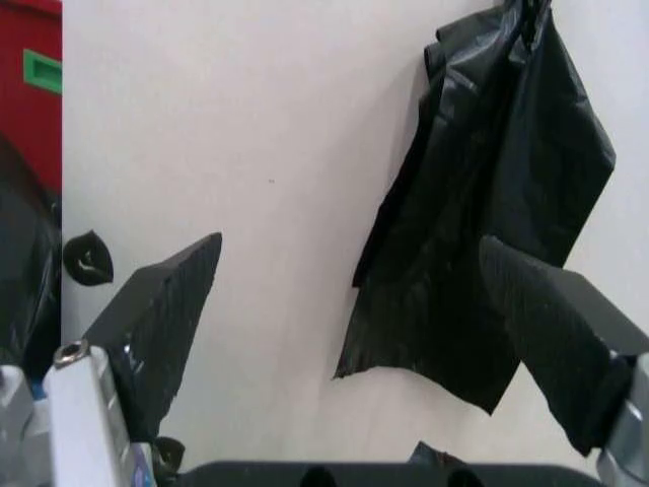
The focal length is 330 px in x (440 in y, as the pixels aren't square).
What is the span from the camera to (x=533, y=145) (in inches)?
17.13

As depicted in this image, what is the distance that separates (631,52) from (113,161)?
74.4cm

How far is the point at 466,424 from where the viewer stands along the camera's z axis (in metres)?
0.645

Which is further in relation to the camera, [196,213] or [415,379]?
[415,379]

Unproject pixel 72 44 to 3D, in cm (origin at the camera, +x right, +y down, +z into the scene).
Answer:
(-30.5, -18.7, 39.8)

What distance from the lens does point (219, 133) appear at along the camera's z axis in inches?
17.60

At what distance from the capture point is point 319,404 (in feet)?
1.938

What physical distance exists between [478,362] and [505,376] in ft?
0.157

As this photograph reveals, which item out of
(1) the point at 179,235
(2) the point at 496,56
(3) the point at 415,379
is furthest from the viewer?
(3) the point at 415,379

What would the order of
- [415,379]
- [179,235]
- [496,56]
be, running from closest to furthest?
1. [496,56]
2. [179,235]
3. [415,379]

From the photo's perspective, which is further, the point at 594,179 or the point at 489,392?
the point at 489,392

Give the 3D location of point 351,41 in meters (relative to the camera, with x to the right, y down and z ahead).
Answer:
(0.039, -0.205, 0.433)

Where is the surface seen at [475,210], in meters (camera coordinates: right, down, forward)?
(0.223, -0.041, 0.477)

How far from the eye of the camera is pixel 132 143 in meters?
0.437

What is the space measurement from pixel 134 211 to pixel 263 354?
0.255 metres

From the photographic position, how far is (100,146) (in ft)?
1.421

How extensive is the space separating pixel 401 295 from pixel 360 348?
0.278 feet

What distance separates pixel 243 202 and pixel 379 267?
20.6cm

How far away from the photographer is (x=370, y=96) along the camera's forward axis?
1.494ft

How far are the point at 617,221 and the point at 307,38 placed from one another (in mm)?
562

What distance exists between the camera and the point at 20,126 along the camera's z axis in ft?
1.760

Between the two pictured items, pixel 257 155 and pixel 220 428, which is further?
pixel 220 428

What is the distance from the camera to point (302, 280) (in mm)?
521
